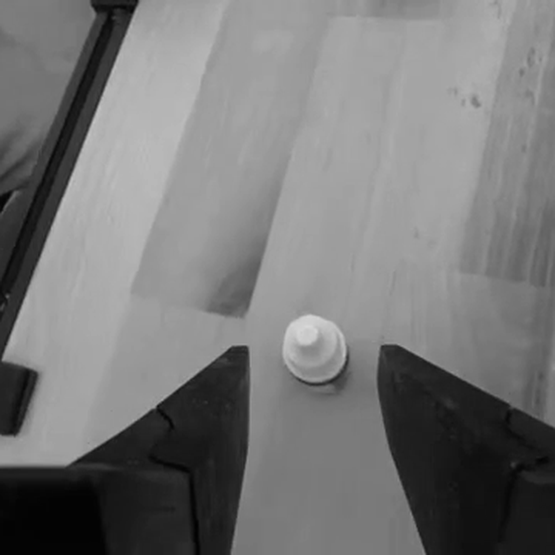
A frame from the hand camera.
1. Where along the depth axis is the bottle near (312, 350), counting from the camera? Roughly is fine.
13 centimetres
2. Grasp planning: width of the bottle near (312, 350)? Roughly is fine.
2 centimetres
